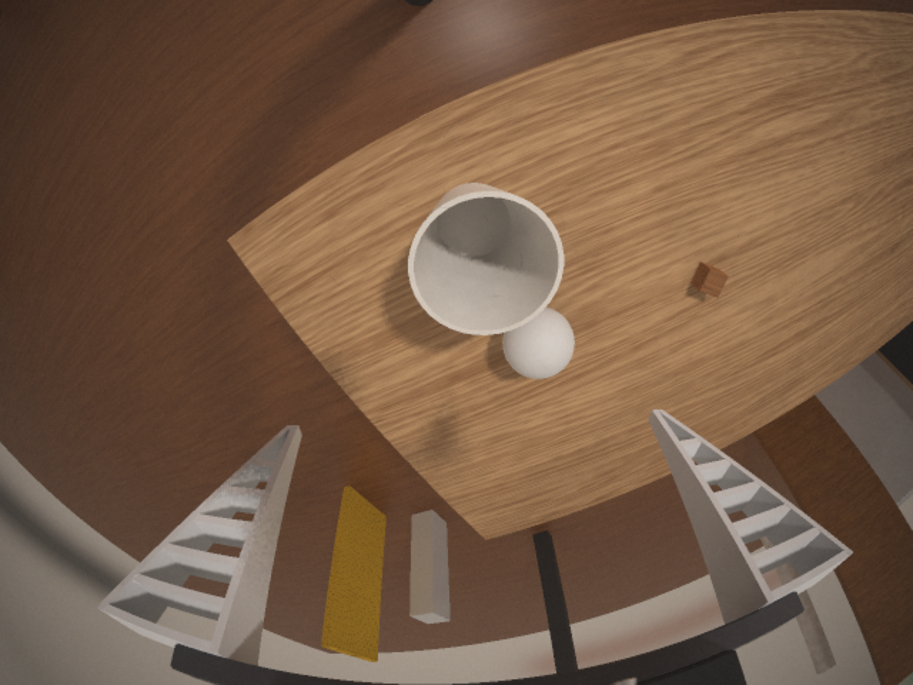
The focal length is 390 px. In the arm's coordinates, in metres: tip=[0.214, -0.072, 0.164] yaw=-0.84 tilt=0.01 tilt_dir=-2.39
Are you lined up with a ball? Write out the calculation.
Ball: at (539, 346)
Where the gripper would land: (454, 223)
Gap right in the picture ≈ 0.058 m
Gap up in the picture ≈ -0.075 m
Picture right, in the arm's axes = (cos(yaw), sin(yaw)) = (cos(-0.84), sin(-0.84)) = (0.667, -0.745)
Picture up, in the arm's axes = (-sin(yaw), cos(yaw)) = (0.745, 0.667)
Move = gap right · picture right + gap up · picture up = 0.058 · (0.667, -0.745) + (-0.075) · (0.745, 0.667) = (-0.017, -0.093) m
Goal = tip + move = (0.214, -0.072) + (-0.017, -0.093) = (0.197, -0.165) m
Distance to move = √((-0.017)² + (-0.093)²) = 0.095 m
Lined up (within 0.02 m)? 0.095 ≥ 0.02, so no
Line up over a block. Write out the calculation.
Block: at (709, 280)
Where the gripper would land: (454, 223)
Gap right in the picture ≈ 0.219 m
Gap up in the picture ≈ -0.035 m
Picture right, in the arm's axes = (cos(yaw), sin(yaw)) = (cos(-0.84), sin(-0.84)) = (0.667, -0.745)
Picture up, in the arm's axes = (-sin(yaw), cos(yaw)) = (0.745, 0.667)
Move = gap right · picture right + gap up · picture up = 0.219 · (0.667, -0.745) + (-0.035) · (0.745, 0.667) = (0.120, -0.186) m
Goal = tip + move = (0.214, -0.072) + (0.120, -0.186) = (0.334, -0.258) m
Distance to move = √(0.120² + (-0.186)²) = 0.221 m
Already lined up (within 0.02 m)? 0.221 ≥ 0.02, so no
